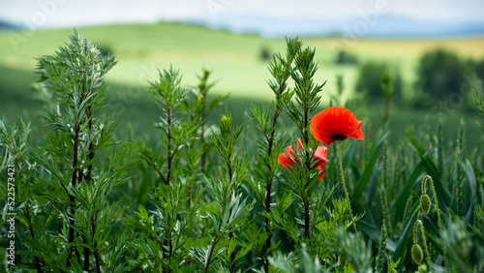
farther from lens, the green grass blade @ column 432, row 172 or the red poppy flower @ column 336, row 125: green grass blade
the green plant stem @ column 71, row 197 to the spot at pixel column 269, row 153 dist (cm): 28
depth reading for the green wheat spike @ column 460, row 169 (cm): 107
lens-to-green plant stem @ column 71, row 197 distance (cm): 86
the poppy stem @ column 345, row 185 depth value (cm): 81
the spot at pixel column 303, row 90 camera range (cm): 81
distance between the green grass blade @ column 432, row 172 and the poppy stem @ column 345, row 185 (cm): 44
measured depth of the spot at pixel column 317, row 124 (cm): 88
